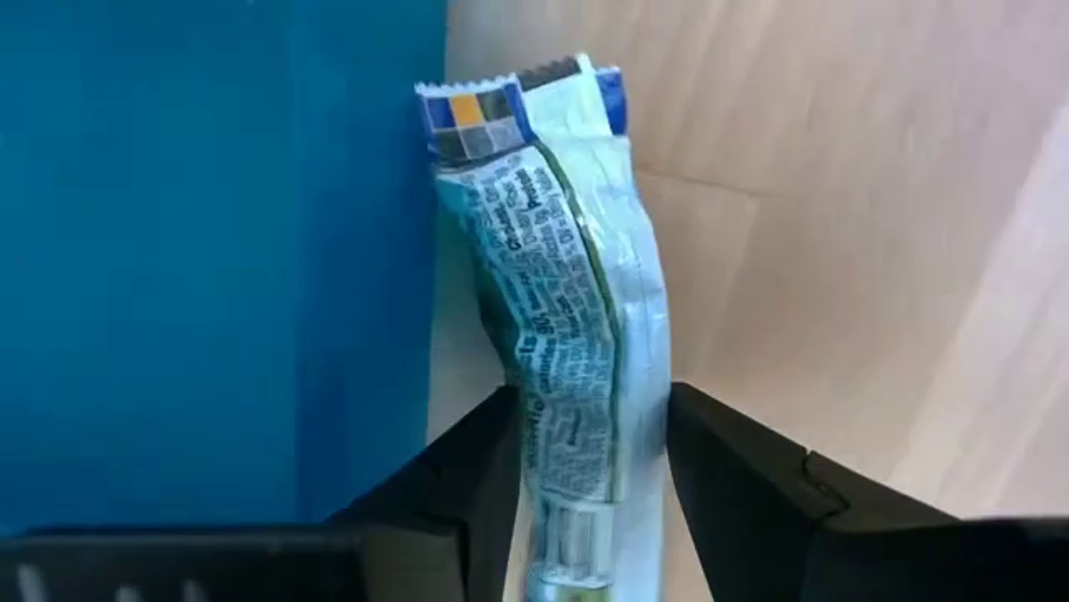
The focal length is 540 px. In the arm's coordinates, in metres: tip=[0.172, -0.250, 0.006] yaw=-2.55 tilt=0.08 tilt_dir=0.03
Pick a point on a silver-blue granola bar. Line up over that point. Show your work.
Silver-blue granola bar: pixel (560, 318)
Where the gripper would land: (589, 401)
Offset right in the picture ≈ -0.006 m
Offset up in the picture ≈ 0.022 m
Picture right, in the arm's axes = (cos(yaw), sin(yaw)) = (cos(-2.55), sin(-2.55)) = (-0.830, -0.558)
Picture up, in the arm's axes = (-sin(yaw), cos(yaw)) = (0.558, -0.830)
Move = offset right × picture right + offset up × picture up = -0.006 × (-0.830, -0.558) + 0.022 × (0.558, -0.830) = (0.017, -0.015) m
New position = tip + move = (0.172, -0.250) + (0.017, -0.015) = (0.189, -0.265) m
Distance to move = √(0.017² + (-0.015)²) = 0.023 m
Lined up before the move (within 0.02 m)? 0.023 ≥ 0.02, so no
